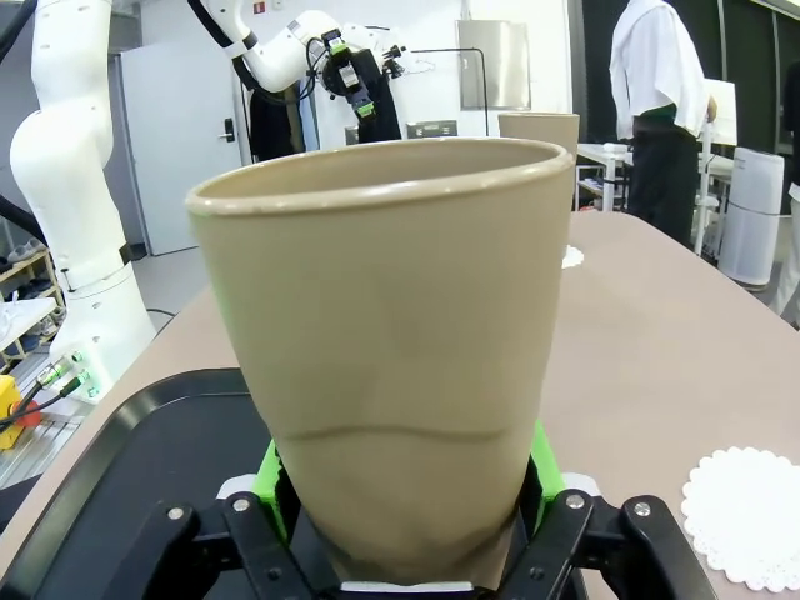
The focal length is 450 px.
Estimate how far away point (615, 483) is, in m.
0.199
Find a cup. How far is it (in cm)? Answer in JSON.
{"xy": [384, 274], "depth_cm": 6.3}
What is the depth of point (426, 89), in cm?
343.2
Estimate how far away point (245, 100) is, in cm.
335.9
